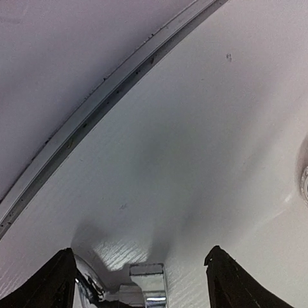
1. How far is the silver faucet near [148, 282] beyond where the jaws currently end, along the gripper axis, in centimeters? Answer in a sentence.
Only counting the approach direction, the silver faucet near [148, 282] is forward of the fingertip plane by 1.4 cm.
